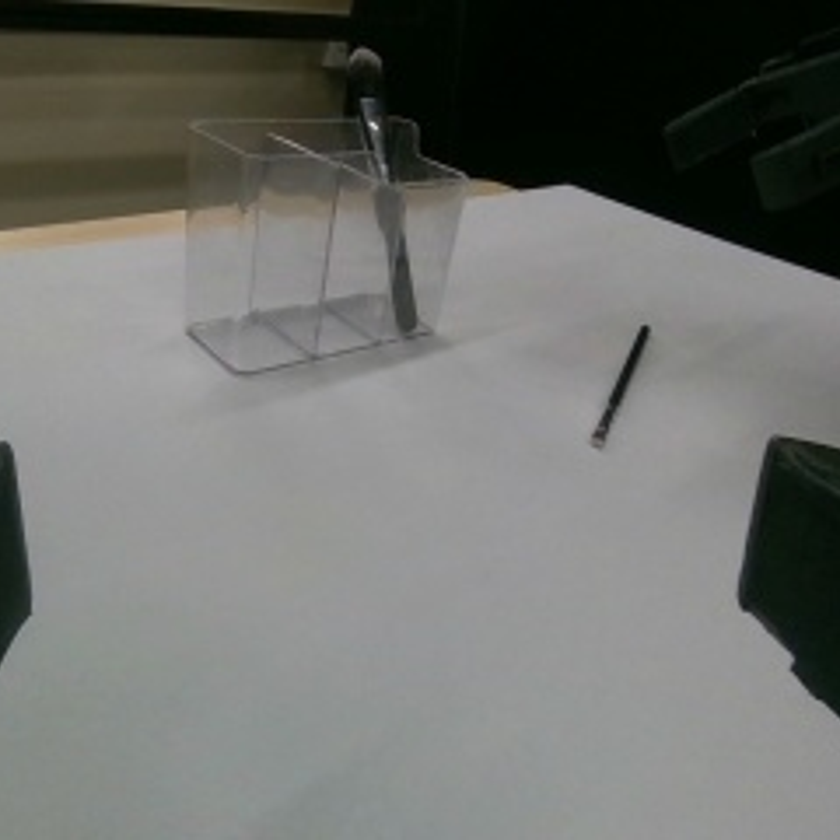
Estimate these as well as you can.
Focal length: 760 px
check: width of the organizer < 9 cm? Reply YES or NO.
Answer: NO
